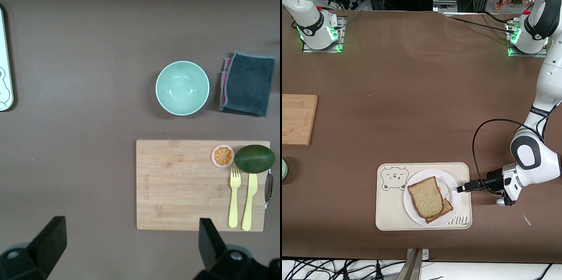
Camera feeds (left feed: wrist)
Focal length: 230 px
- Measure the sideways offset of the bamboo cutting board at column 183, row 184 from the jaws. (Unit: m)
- Close to 0.100 m right.
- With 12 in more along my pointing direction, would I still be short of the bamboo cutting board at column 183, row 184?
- Yep
